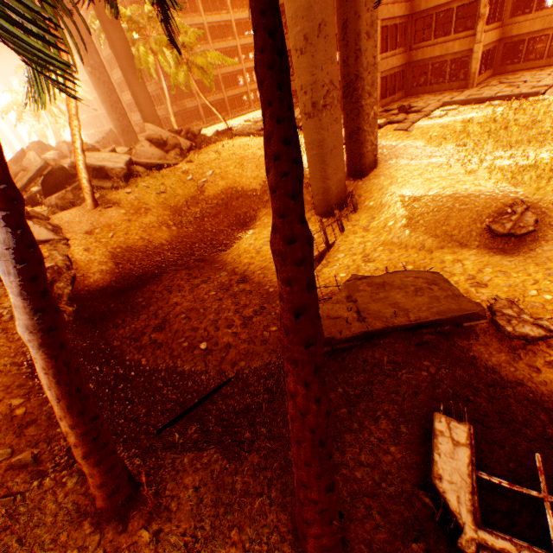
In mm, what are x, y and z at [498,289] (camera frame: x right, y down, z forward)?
(5902, 334, 7363)

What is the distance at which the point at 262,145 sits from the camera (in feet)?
63.8

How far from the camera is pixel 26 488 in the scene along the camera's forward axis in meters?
4.38

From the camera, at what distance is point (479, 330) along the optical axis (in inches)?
249

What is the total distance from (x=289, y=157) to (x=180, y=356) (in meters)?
6.49

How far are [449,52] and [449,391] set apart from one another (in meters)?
26.8

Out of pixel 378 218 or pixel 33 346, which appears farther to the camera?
pixel 378 218

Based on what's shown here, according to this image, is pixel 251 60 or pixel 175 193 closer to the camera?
pixel 175 193

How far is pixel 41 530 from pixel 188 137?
2291 cm

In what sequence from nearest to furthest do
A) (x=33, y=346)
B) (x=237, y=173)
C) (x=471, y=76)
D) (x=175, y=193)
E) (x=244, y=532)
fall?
(x=33, y=346) → (x=244, y=532) → (x=175, y=193) → (x=237, y=173) → (x=471, y=76)

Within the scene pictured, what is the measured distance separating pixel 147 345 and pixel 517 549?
823cm

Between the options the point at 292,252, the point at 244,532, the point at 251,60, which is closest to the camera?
the point at 292,252

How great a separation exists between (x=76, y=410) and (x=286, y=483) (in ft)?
9.73

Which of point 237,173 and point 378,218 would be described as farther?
point 237,173

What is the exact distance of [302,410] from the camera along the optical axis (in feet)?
8.41

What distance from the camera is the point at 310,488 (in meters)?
2.75

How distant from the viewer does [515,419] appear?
4.53 metres

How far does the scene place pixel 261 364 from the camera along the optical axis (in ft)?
22.1

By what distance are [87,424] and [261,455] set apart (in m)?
2.57

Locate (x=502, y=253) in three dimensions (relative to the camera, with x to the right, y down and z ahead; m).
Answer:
(6.91, -0.70, 8.46)

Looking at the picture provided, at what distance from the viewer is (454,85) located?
71.5 feet

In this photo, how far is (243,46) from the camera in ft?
143

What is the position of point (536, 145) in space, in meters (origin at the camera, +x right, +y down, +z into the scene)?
(11.01, -5.55, 11.73)
